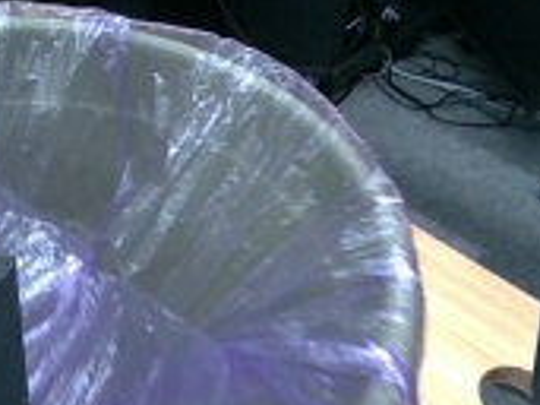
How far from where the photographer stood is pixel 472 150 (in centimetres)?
180.0

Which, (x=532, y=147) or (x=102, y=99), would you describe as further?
(x=532, y=147)

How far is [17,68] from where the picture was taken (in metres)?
0.23

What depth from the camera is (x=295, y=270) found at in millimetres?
190

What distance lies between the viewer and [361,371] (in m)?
0.15

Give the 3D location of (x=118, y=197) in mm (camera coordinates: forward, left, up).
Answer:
(231, 52, 2)

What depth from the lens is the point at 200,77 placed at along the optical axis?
227 mm

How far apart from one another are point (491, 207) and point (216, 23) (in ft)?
2.61

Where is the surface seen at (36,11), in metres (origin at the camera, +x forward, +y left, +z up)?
(0.234, 0.081, 0.066)

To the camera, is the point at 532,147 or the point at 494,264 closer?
the point at 494,264

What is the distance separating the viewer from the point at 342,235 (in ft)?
0.61

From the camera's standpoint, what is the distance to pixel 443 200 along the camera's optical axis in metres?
1.63

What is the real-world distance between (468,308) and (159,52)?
0.30m

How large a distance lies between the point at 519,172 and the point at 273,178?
1.66m

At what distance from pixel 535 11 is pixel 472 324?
4.857ft

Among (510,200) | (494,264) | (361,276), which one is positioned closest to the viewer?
(361,276)

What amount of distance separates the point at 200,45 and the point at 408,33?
191.2 cm

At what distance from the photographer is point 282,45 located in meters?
1.73

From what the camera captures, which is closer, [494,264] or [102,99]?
[102,99]

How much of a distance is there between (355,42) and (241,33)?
0.30m

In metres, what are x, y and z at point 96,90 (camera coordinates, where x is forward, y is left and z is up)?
(0.232, 0.059, 0.038)

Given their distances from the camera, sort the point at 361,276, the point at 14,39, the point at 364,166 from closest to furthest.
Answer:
the point at 361,276 < the point at 364,166 < the point at 14,39

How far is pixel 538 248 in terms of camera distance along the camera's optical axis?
1543 millimetres
